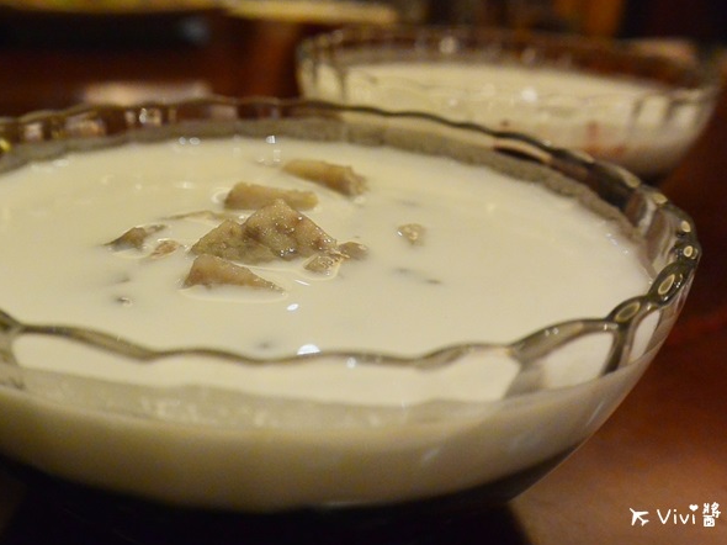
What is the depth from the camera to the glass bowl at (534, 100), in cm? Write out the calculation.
Edges: (309, 39), (706, 127)
Physical size parallel to the image plane ≈ 14.3 cm
Apparent size = sqrt((706 - 309)^2 + (127 - 39)^2) = 407 px
Focal length ≈ 880 px
Distance from the camera = focal length * physical size / apparent size = 880 * 14.3 / 407 = 30.9 cm
